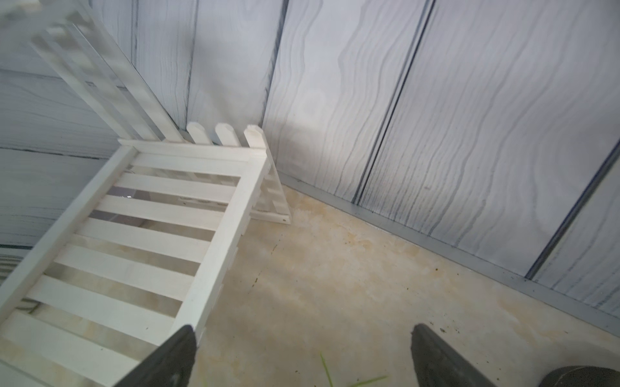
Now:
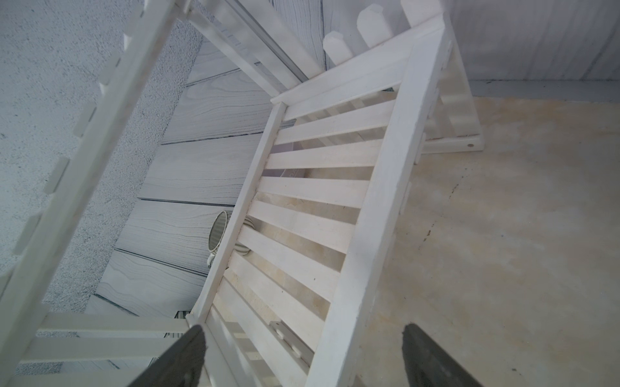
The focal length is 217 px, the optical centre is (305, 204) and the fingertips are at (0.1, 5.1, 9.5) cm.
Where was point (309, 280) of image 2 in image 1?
[140, 330]
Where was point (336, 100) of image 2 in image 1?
[193, 171]
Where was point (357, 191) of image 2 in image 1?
[199, 249]
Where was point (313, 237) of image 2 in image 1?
[148, 287]
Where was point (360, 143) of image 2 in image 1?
[209, 211]
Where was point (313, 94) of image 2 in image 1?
[169, 154]
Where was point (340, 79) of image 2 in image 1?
[197, 154]
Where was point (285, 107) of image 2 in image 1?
[135, 152]
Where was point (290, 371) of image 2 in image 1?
out of view
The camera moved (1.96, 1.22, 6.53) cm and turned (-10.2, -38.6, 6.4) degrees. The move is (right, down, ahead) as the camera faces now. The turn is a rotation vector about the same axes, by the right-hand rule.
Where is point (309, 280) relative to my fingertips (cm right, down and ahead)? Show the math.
In image 1: (140, 330)
Lens distortion: small, but non-square pixels can throw off triangulation
Depth ≈ 16.1 cm
Right of the camera ≈ 0.3 cm
Down from the camera ≈ 5.3 cm
From the fingertips = (right, down, depth) - fingertips = (0.3, 5.3, 16.1) - (0.1, 5.1, 9.5) = (0.2, 0.2, 6.6) cm
Would closing now pinch that exact spot? no
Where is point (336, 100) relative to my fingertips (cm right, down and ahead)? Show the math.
In image 1: (193, 171)
Lens distortion: small, but non-square pixels can throw off triangulation
Depth ≈ 18.9 cm
Right of the camera ≈ 2.7 cm
Down from the camera ≈ -8.4 cm
From the fingertips = (right, down, depth) - fingertips = (2.7, -8.4, 18.9) - (0.1, 5.1, 9.5) = (2.6, -13.5, 9.4) cm
Would closing now pinch that exact spot? no
